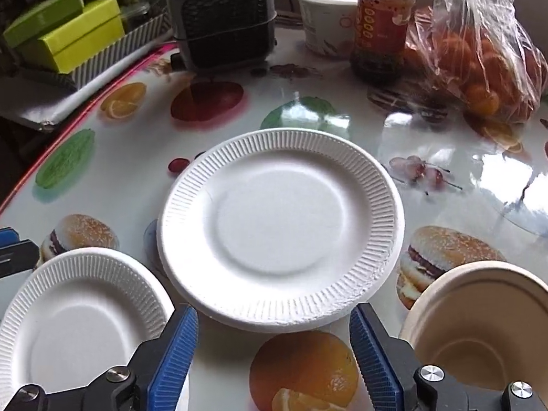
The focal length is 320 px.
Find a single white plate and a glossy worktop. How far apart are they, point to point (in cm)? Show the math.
Single white plate: at (280, 232), depth ≈ 23.3 cm
Glossy worktop: at (508, 180), depth ≈ 24.8 cm
Difference across the image ≈ 22.7 cm
Depth difference = 24.8 − 23.3 = 1.5 cm
Distance = √(difference across the image² + depth difference²) = √(22.7² + 1.5²) = 22.7 cm
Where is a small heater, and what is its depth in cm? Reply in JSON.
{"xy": [225, 20], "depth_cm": 30.3}
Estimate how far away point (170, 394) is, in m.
0.080
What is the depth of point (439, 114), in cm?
30.2
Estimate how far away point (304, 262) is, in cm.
21.7
